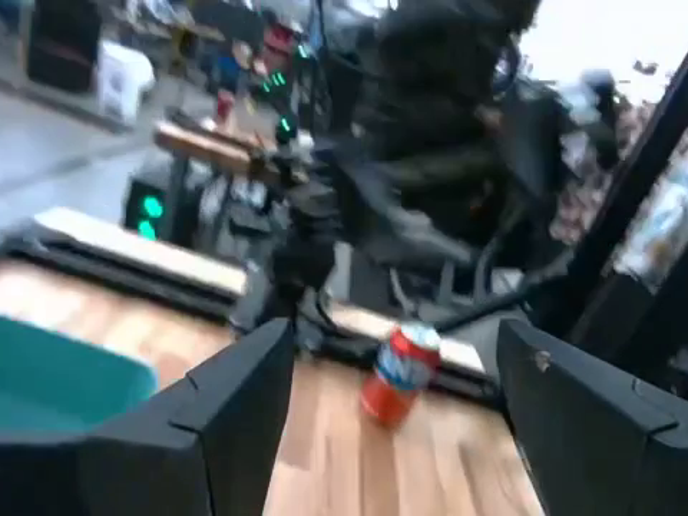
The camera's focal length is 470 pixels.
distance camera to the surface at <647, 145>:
21.1 in
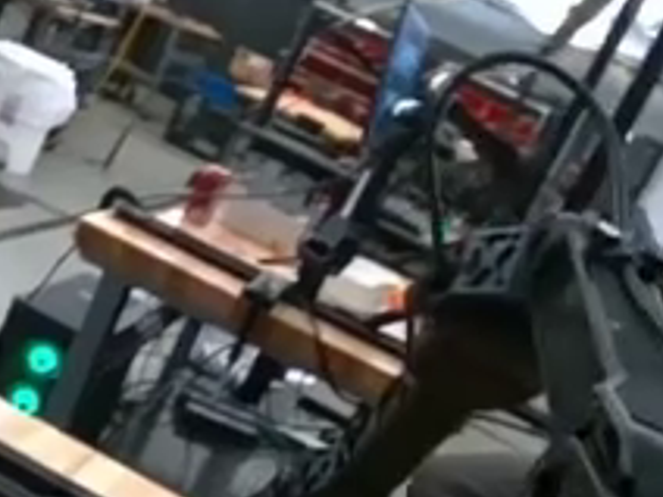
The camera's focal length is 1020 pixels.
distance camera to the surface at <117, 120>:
229.7 in
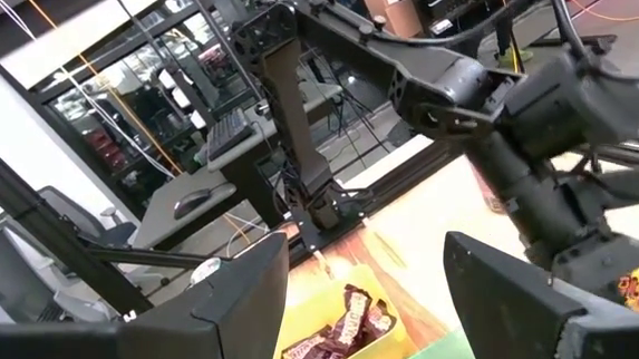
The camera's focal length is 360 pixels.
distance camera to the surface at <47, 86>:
122.2 in
